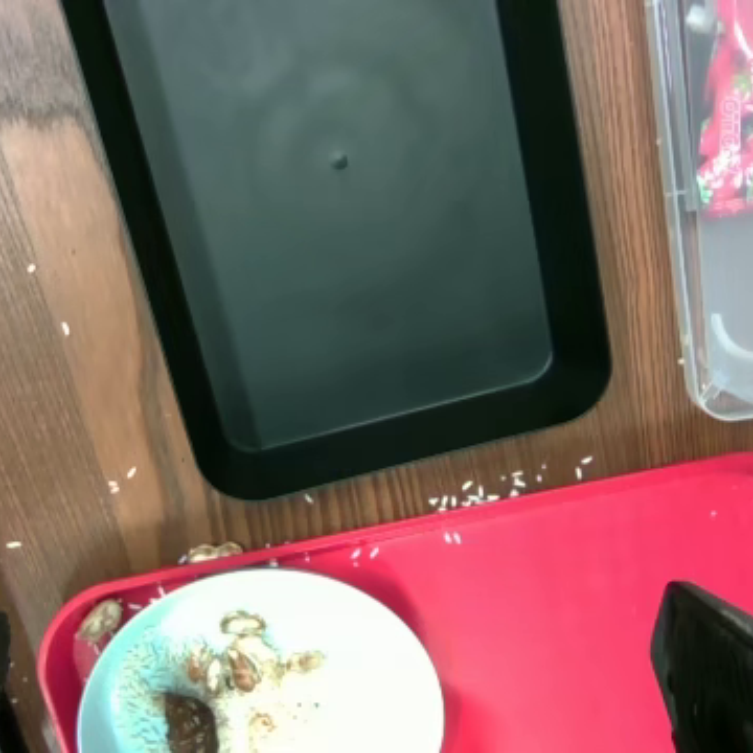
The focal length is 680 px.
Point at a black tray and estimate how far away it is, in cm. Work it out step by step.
Pixel: (350, 187)
Edge pixels: (137, 256), (577, 146)
Size in the image = sqrt((577 - 137)^2 + (256 - 146)^2) = 454 px
Real size: about 20.8 cm
Distance from the camera = focal length * real size / size in the image = 680 * 20.8 / 454 = 31.2 cm
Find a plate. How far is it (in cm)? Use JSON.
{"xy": [381, 701], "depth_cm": 35.9}
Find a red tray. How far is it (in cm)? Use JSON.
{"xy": [521, 578], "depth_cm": 36.2}
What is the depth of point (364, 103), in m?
0.31
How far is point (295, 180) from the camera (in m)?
0.31
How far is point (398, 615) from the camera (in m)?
0.36
